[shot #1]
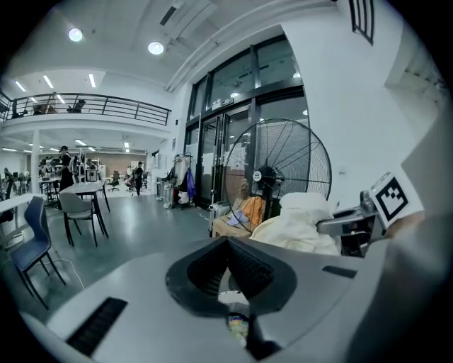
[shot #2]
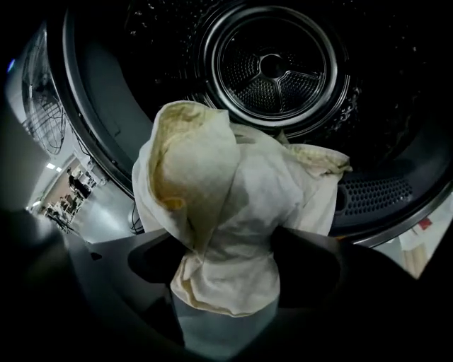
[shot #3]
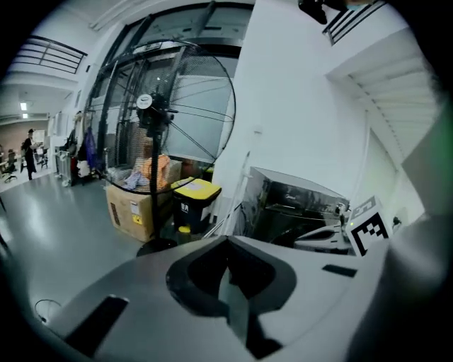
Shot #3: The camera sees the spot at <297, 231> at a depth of 0.5 m.
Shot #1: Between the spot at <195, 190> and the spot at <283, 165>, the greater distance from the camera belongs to the spot at <195, 190>.
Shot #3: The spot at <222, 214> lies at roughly 1.1 m from the camera.
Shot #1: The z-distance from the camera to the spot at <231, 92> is 2.2 m.
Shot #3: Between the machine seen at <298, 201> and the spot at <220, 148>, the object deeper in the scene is the spot at <220, 148>.
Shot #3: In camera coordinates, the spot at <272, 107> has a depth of 0.9 m.
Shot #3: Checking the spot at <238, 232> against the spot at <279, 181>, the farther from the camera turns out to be the spot at <238, 232>.
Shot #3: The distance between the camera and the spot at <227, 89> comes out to 1.2 m.
